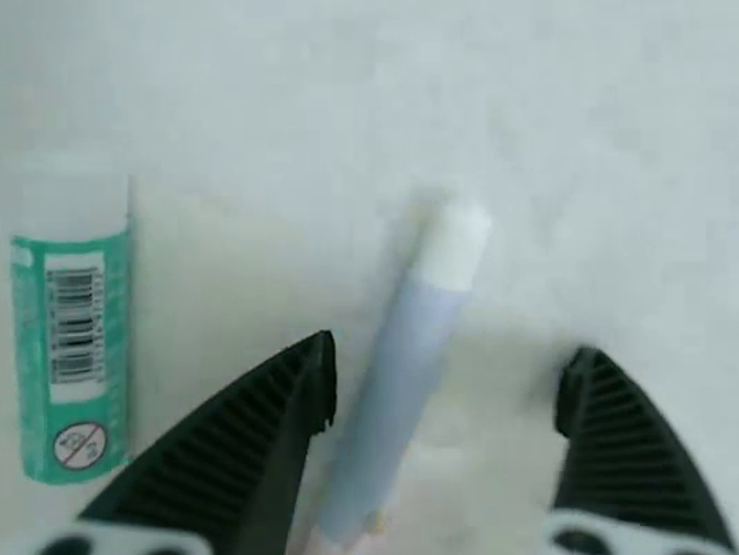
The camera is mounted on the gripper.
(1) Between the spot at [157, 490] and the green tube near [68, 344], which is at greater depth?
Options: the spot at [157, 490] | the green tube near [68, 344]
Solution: the green tube near [68, 344]
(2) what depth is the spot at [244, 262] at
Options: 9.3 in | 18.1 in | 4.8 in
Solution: 4.8 in
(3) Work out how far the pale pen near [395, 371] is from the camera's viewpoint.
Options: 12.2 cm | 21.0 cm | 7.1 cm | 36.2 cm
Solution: 12.2 cm
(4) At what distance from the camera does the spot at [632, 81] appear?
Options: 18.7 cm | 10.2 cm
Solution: 10.2 cm
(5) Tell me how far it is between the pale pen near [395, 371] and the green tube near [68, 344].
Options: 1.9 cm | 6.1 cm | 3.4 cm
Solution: 6.1 cm
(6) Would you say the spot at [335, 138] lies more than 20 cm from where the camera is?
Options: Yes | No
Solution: No
